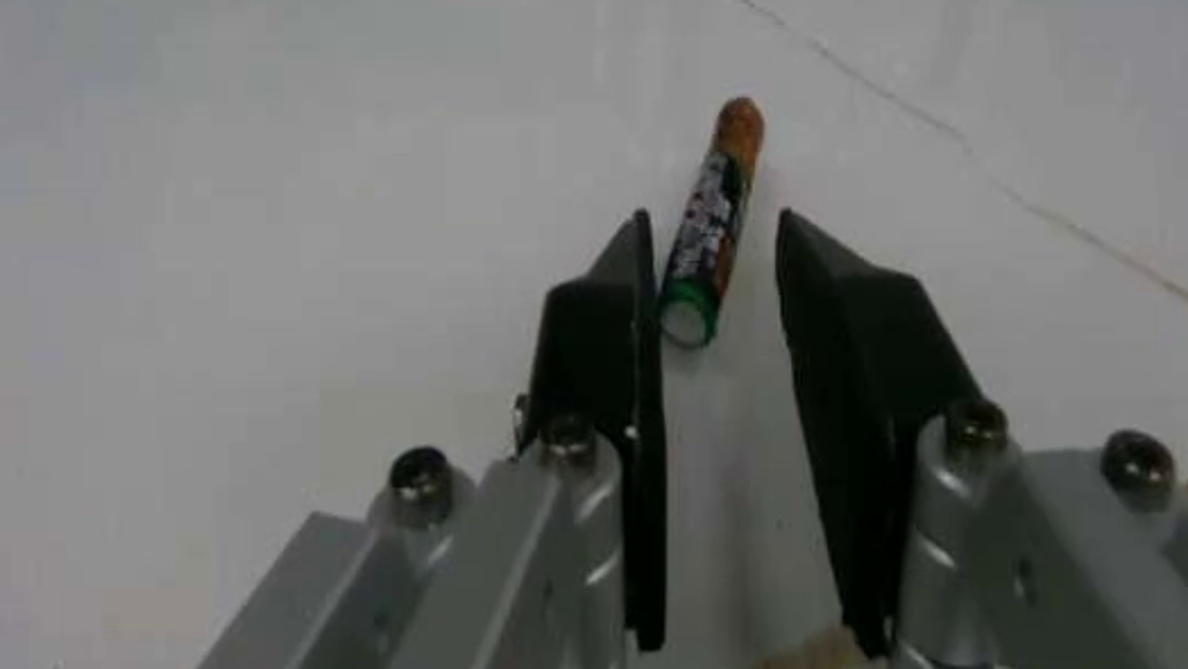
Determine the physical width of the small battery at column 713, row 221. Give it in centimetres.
1.0
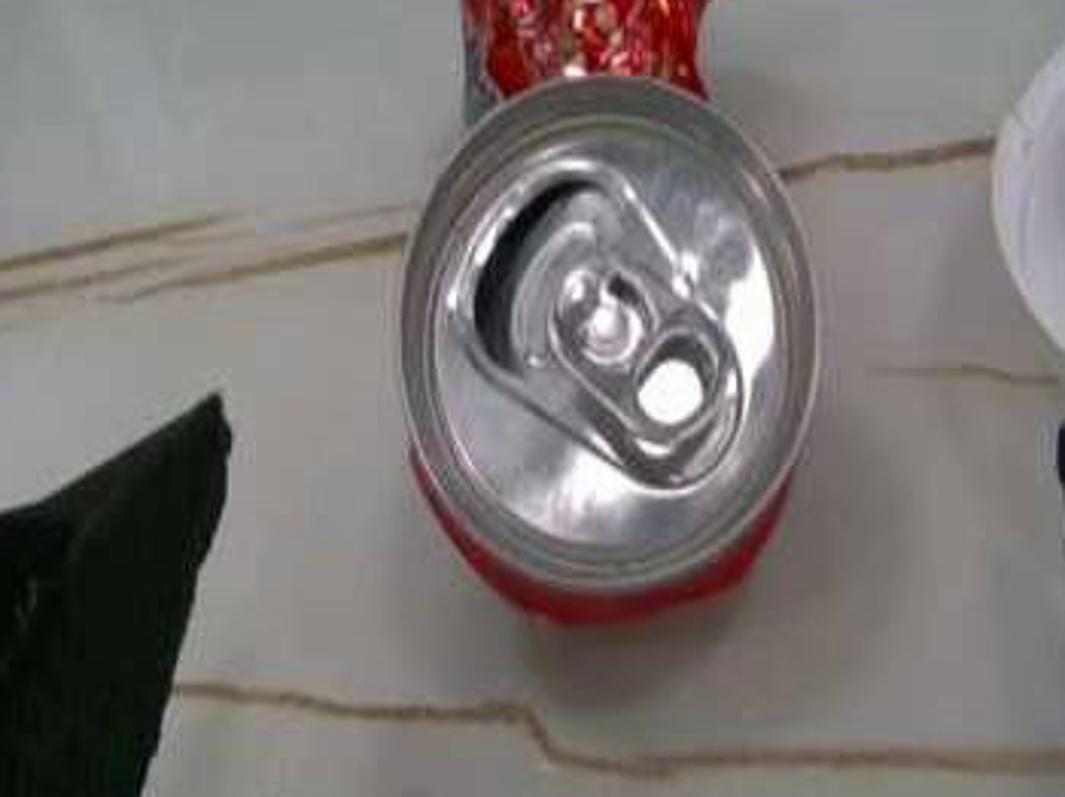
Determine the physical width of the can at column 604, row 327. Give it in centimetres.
5.2
